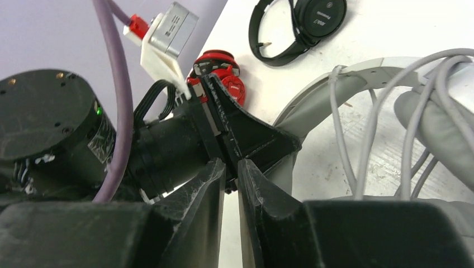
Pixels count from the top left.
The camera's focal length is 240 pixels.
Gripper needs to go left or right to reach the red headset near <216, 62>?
left
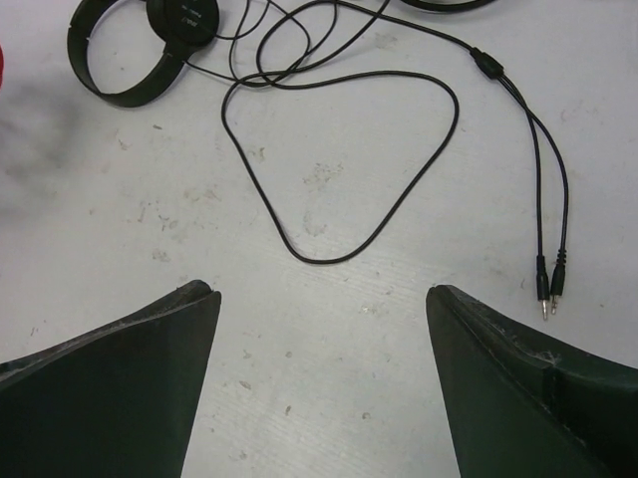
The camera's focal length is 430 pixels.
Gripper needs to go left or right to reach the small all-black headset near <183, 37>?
left
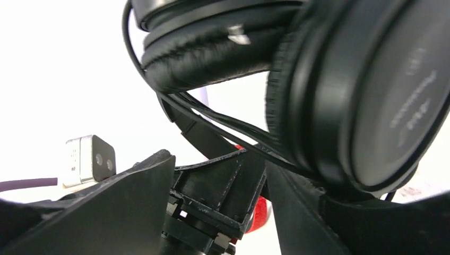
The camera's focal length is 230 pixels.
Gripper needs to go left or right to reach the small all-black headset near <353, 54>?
right
